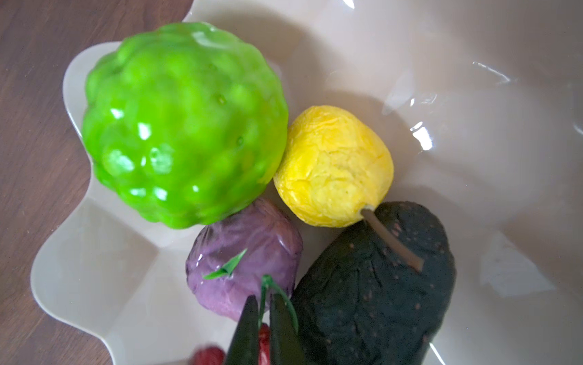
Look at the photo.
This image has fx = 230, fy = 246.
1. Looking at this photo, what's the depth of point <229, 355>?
6 centimeters
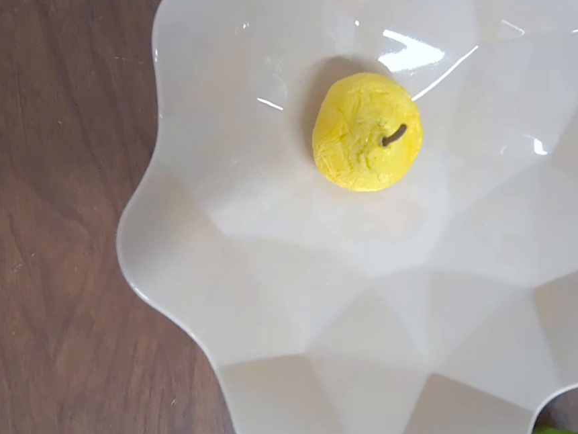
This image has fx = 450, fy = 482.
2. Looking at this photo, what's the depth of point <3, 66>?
24 centimeters
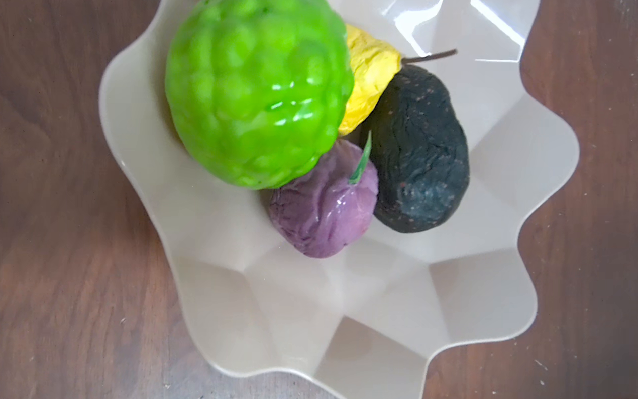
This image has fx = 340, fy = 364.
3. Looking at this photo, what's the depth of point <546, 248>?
33 centimeters
